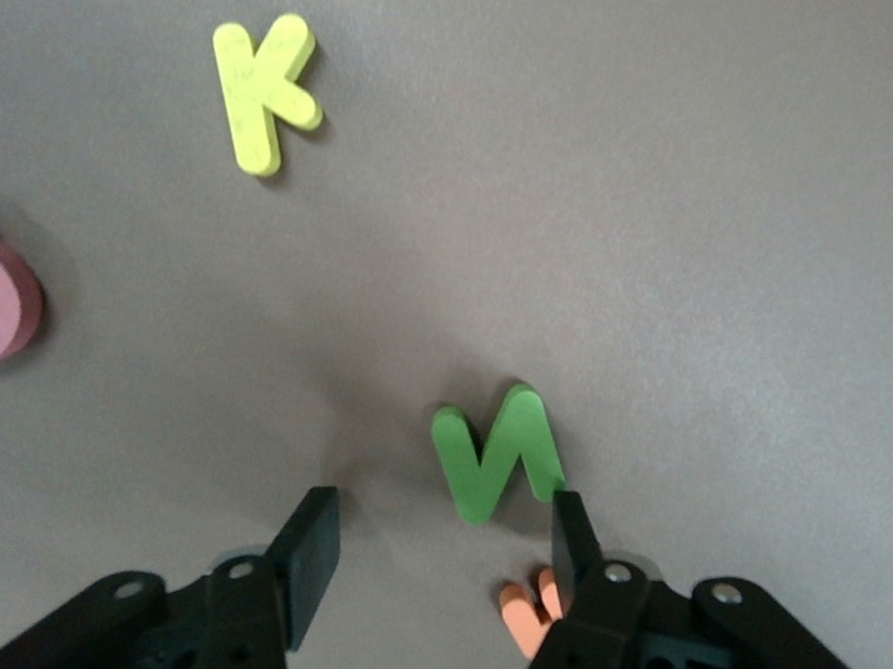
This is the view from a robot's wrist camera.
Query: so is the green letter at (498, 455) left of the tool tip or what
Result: no
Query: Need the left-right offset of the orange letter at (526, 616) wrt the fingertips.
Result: 2.3 cm to the right or so.
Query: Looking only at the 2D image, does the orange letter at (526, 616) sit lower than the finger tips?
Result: Yes.
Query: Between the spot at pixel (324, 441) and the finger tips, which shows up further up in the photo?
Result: The spot at pixel (324, 441) is further up in the photo.
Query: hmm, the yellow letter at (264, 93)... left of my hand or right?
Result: The yellow letter at (264, 93)? left.
